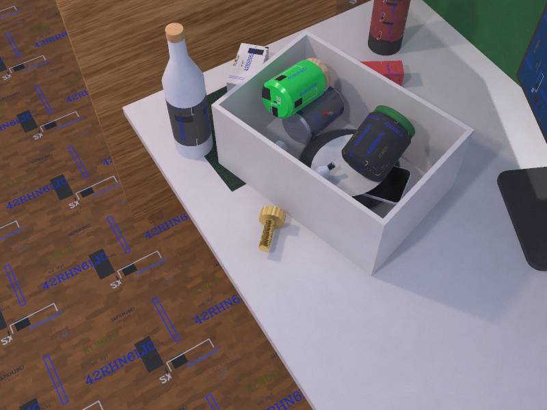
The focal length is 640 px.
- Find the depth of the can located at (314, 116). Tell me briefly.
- Around 1.21 m.
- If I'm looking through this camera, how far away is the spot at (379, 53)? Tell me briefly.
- The depth is 1.44 m.
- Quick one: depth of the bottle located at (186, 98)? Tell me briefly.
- Estimated at 1.14 m.
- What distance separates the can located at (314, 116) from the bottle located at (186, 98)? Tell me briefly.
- My estimate is 0.24 m.
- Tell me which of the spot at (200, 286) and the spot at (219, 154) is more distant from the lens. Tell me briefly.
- The more distant is the spot at (200, 286).
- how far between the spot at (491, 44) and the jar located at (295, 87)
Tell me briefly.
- I get 0.53 m.
